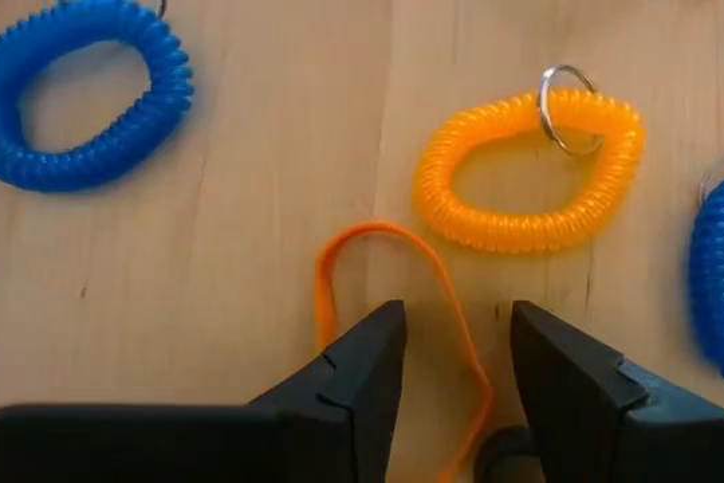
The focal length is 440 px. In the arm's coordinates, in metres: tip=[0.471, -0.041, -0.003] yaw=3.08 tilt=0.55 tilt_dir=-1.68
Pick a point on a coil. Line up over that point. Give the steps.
Coil: at (77, 24)
Going straight down, the gripper lands at: (455, 321)
Error right in the picture ~ -0.100 m
Error up in the picture ~ 0.077 m
Picture right, in the arm's axes = (cos(yaw), sin(yaw)) = (cos(3.08), sin(3.08)) = (-0.998, 0.062)
Picture up, in the arm's axes = (-sin(yaw), cos(yaw)) = (-0.062, -0.998)
Move = error right * picture right + error up * picture up = -0.100 * (-0.998, 0.062) + 0.077 * (-0.062, -0.998) = (0.095, -0.083) m
Target = tip + move = (0.471, -0.041) + (0.095, -0.083) = (0.566, -0.124) m
Length of the move = sqrt(0.095**2 + (-0.083)**2) = 0.126 m
Lined up before moving (within 0.02 m)? 0.126 >= 0.02, so no
